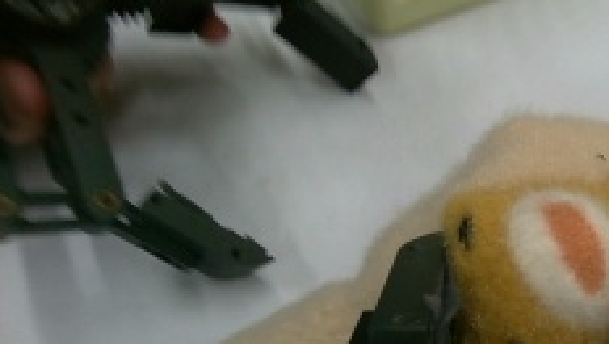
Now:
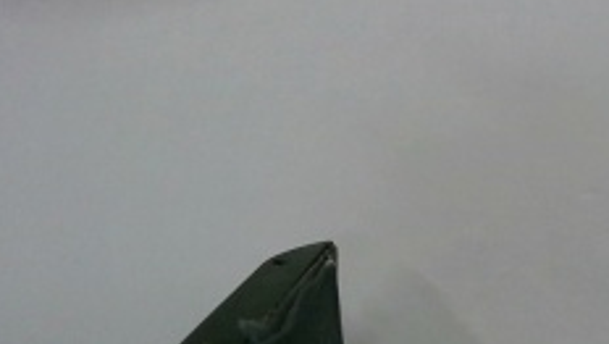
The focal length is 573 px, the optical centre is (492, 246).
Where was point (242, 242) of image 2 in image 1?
out of view
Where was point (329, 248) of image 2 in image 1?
on the gripper
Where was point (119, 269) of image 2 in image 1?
out of view
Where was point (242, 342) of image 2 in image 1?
on the gripper
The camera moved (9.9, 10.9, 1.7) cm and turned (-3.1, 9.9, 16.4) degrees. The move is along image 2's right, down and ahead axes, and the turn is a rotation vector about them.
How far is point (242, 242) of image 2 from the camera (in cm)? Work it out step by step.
In image 1: out of view, so can't triangulate
Depth ≈ 11.9 cm
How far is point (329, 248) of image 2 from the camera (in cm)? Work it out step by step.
In image 1: it moves with the camera, so can't triangulate
Depth ≈ 8.8 cm
